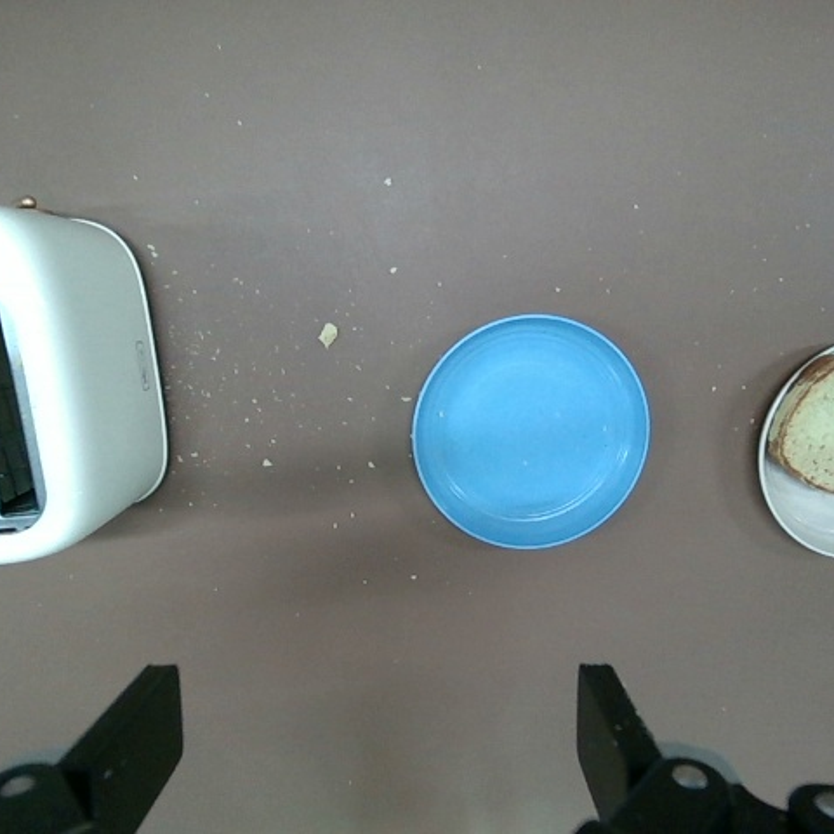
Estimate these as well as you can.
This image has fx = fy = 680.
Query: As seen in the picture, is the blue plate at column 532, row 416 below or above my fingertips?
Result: Above.
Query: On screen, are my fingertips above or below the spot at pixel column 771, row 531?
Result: Below.
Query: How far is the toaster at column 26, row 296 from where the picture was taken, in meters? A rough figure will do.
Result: Around 0.39 m.
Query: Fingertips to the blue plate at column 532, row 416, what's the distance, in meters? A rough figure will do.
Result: Around 0.43 m.
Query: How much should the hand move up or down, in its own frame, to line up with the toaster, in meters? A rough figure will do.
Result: 0.12 m up.
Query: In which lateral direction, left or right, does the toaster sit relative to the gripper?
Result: Left.
